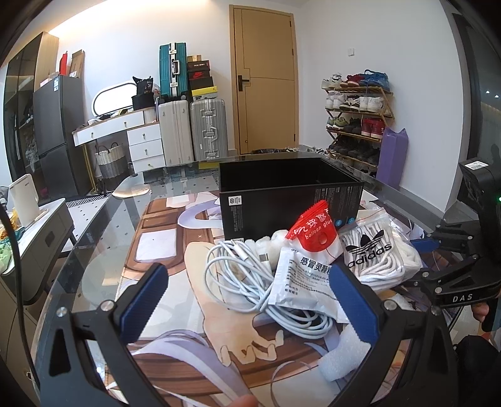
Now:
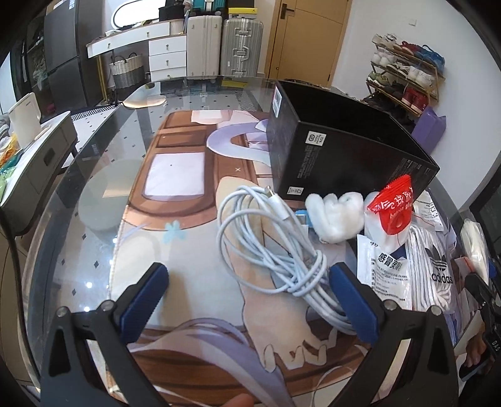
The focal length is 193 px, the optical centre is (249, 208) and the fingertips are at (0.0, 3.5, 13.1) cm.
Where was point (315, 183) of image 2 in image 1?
[252, 231]
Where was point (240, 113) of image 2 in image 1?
[203, 194]
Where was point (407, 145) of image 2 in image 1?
[336, 175]
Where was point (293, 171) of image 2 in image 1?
[230, 227]
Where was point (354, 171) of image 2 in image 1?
[279, 213]
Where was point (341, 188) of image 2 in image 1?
[272, 229]
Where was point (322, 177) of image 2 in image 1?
[256, 225]
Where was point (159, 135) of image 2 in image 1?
[143, 219]
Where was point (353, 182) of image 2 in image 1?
[280, 222]
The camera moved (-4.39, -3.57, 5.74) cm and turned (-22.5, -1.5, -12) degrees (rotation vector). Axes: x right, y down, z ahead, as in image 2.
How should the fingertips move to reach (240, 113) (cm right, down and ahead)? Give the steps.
Match in image 1: (203, 194)
Lens distortion: small
With the camera's turn undone = (203, 194) rotated by (22.5, 1.5, 12) degrees = (216, 102)
Parallax in x = 216 - 240 = -24 px
Pixels from centre = 216 - 249 = -33 px
Depth = (focal length · move right - pixels from centre · move ahead) / parallax = (193 · (-4.39) - (-33) · 5.74) / (-24) = (-847.27 - (-189.42)) / (-24) = -657.85 / (-24) = 27.4 cm
Right of the camera ≈ -1.4 cm
Down from the camera ≈ -14.8 cm
Offset = (right, down, depth) - fingertips = (-1.4, -14.8, 27.4) - (0.0, 3.5, 13.1) = (-1.4, -18.3, 14.3) cm
Between the fingers? no
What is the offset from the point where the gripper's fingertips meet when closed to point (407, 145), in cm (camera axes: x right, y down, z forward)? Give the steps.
Match in image 1: (336, 175)
Lens distortion: too large to triangulate
Depth ≈ 17.0 cm
Right of the camera ≈ 19.9 cm
Down from the camera ≈ -7.9 cm
Offset = (right, down, depth) - fingertips = (19.9, -7.9, 17.0) - (0.0, 3.5, 13.1) = (19.9, -11.4, 3.9) cm
Between the fingers? no
